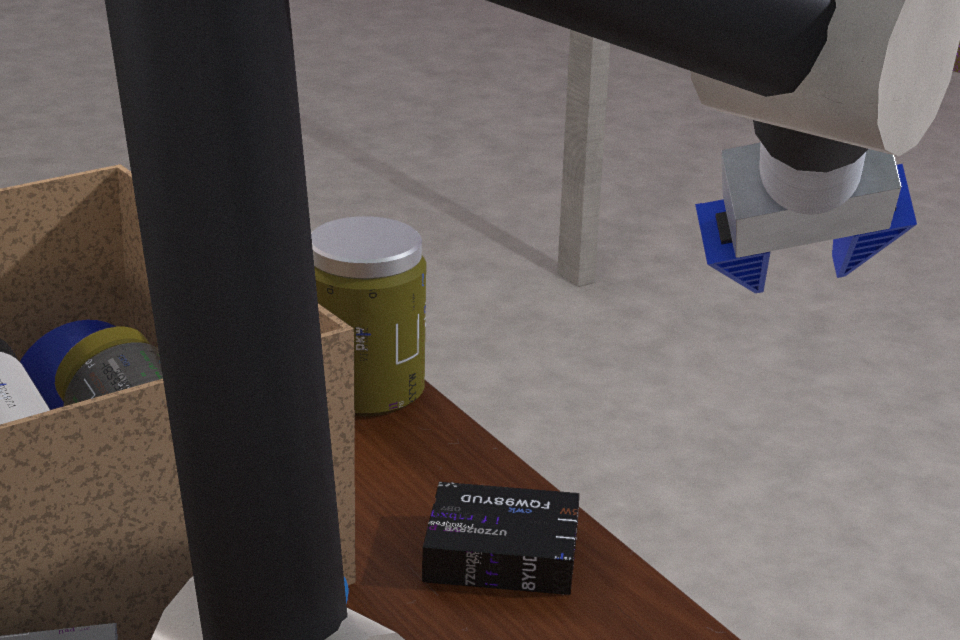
| measured depth of the jar at [377, 304] | 113.6 centimeters |
| the jar at [377, 304] to the box at [501, 538] straight line | 21.4 centimeters |
| the box at [501, 538] physical width | 8.9 centimeters |
